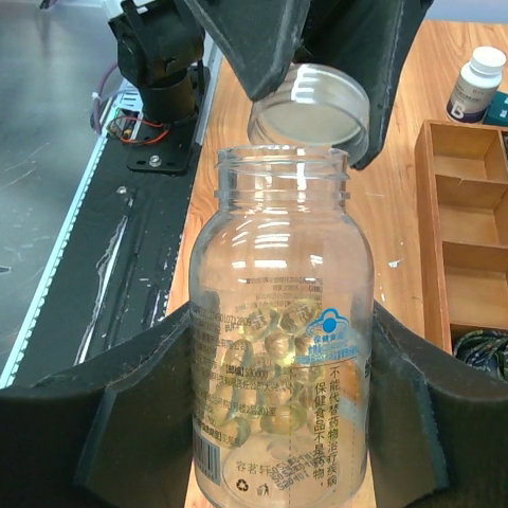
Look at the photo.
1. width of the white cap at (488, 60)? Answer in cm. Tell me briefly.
The breadth of the white cap at (488, 60) is about 3.8 cm.
